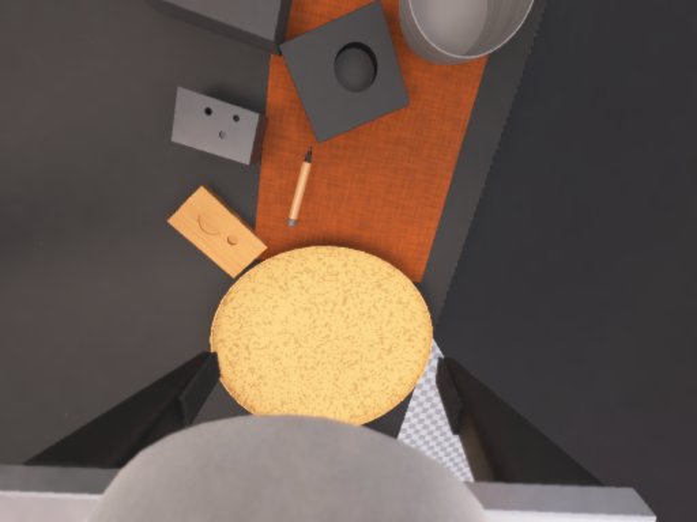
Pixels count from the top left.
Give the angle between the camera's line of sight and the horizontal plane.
69°
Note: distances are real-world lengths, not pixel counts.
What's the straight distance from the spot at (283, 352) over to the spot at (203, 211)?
201 mm
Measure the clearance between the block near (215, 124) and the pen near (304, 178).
42 mm
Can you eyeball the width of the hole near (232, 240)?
12 mm
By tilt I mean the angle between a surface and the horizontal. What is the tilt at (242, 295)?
28°
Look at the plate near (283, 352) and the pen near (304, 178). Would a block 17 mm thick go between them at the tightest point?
yes
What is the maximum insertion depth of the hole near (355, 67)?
20 mm
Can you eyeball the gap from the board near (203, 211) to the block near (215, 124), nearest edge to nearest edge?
38 mm
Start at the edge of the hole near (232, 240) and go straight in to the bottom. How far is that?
6 mm
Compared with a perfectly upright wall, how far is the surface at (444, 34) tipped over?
90°
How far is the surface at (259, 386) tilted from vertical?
67°
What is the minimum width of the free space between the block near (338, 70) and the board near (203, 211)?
115 mm
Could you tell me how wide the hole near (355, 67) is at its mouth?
38 mm
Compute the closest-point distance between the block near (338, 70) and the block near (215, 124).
36 mm
